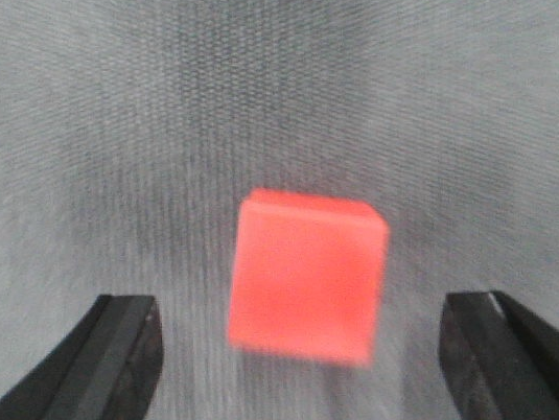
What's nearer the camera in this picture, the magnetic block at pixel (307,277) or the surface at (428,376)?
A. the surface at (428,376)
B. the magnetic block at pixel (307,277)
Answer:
B
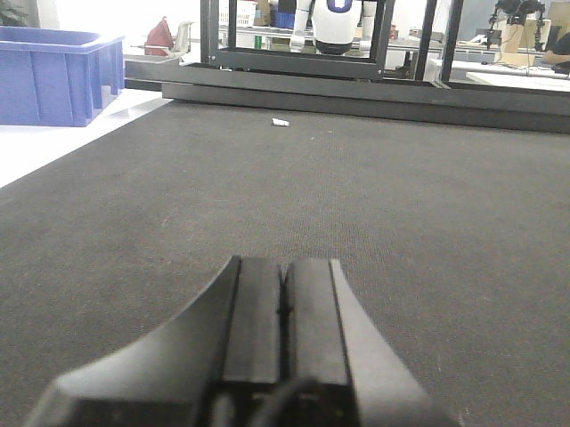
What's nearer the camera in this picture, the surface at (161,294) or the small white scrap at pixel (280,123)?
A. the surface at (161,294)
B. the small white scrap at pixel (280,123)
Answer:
A
